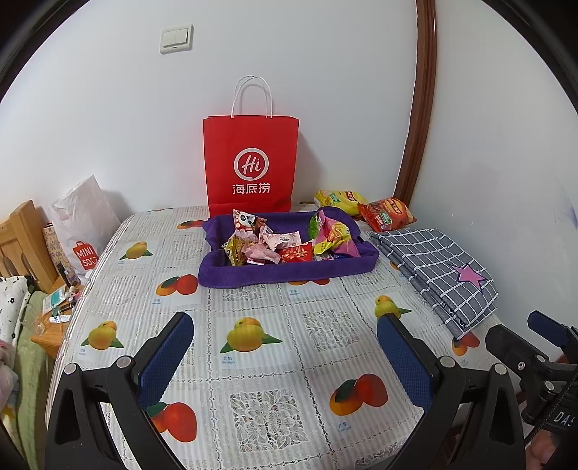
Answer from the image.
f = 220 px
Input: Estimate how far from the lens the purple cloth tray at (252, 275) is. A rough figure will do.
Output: It's roughly 38 cm from the lens.
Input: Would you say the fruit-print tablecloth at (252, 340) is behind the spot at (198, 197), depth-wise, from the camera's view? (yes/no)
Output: No
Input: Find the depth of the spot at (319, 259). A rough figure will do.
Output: It's 44 cm away.
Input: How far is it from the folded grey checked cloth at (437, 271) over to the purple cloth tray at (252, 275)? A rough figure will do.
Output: Close to 40 cm.
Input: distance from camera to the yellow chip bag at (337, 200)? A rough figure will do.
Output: That's 64 cm.
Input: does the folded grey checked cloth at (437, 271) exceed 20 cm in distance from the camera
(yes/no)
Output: Yes
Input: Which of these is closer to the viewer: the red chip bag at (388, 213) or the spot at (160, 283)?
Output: The spot at (160, 283), I think.
